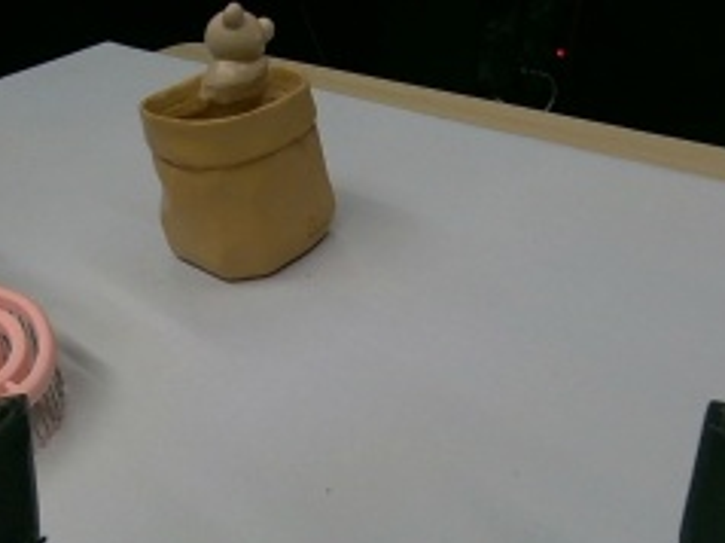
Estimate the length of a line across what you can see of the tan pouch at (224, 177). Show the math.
Physical size ~ 7.3 cm
Edge pixels: (161, 190), (320, 158)
Size in pixels = sqrt((320 - 161)**2 + (190 - 158)**2) = 162 px
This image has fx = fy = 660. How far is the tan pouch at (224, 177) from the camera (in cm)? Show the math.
Depth = focal length * physical size / size in pixels = 660 * 7.3 / 162 = 29.7 cm
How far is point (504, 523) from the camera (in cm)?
20.1
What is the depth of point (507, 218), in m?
0.335
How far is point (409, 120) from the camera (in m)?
0.440
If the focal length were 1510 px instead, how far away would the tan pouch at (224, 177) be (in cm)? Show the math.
Depth = focal length * physical size / size in pixels = 1510 * 7.3 / 162 = 68.0 cm
